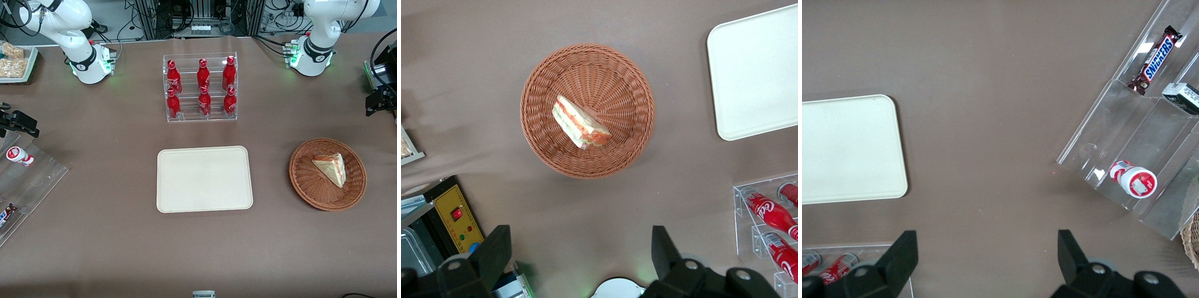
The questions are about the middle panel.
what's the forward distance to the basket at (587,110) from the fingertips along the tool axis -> 0.418 metres
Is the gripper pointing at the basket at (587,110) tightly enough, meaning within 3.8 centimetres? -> No
